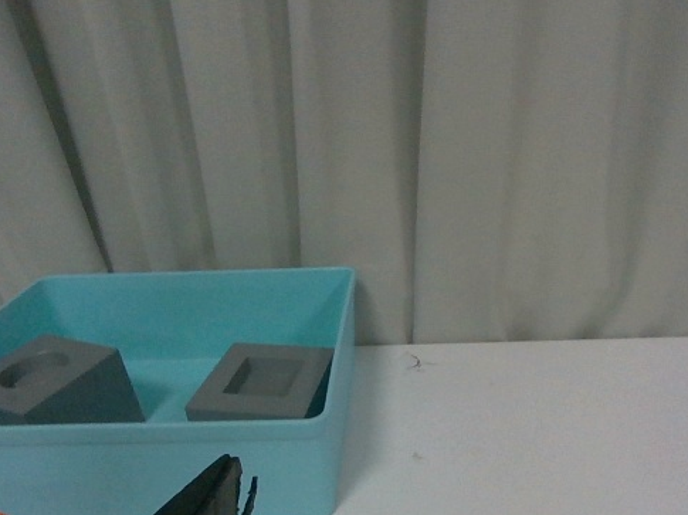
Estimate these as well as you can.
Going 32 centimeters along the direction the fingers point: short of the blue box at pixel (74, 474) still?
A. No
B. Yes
A.
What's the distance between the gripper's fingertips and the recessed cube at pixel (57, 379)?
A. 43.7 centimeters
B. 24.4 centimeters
A.
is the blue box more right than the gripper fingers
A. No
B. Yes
A.
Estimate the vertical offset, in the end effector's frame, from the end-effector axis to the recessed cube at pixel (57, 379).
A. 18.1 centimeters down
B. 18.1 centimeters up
A.
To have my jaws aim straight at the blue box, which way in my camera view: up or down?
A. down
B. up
A.
